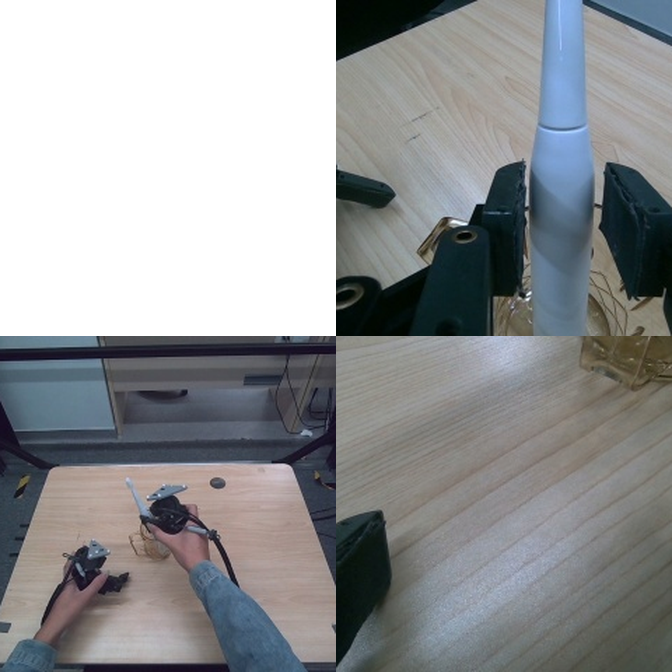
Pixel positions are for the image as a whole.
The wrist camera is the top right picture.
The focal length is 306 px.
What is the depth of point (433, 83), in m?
0.324
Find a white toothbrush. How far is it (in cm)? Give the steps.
Pixel: (563, 174)
Endpoints: (531, 168), (593, 168)
Apparent size = 593 - 531 = 62 px
Physical size ≈ 1.8 cm
Distance from the camera = focal length * physical size / apparent size = 306 * 1.8 / 62 = 8.9 cm
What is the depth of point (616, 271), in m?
0.209
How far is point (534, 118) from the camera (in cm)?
29.3
